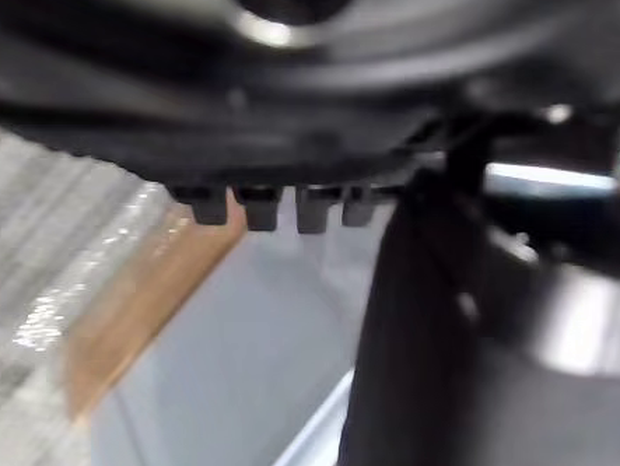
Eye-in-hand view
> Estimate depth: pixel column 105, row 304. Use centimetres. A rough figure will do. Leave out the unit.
68
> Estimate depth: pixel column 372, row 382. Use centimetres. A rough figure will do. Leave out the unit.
7
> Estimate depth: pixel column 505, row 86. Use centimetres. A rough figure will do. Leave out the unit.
5
